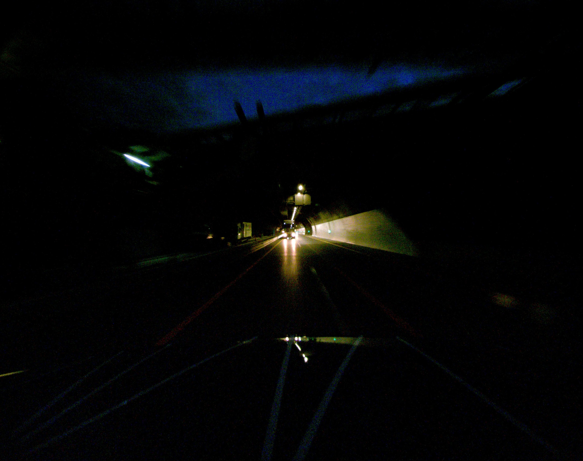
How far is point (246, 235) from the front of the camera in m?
30.5

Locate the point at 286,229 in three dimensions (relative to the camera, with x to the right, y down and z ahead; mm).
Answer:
(-1317, -819, 44578)

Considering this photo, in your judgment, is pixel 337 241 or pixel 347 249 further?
pixel 337 241

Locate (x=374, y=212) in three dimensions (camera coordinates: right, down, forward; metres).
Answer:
(6.19, -1.56, 15.52)

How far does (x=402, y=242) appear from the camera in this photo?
11.9 m

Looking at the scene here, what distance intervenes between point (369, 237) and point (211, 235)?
45.2 feet

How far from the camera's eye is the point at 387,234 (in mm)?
13820

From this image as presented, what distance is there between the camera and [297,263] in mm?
10727

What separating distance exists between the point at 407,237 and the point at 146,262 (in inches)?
600

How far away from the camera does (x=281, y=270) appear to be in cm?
871

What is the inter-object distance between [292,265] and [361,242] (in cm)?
1079

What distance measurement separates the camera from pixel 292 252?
15415 mm

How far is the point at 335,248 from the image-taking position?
17.9 m

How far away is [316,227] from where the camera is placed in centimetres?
5342

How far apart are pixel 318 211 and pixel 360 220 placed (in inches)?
734

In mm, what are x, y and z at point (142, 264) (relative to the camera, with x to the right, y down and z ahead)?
(-8585, 1810, 11688)

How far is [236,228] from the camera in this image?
26763 mm

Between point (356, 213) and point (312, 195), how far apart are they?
1066 centimetres

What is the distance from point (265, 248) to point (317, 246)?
5104mm

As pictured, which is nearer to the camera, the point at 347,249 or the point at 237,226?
the point at 347,249
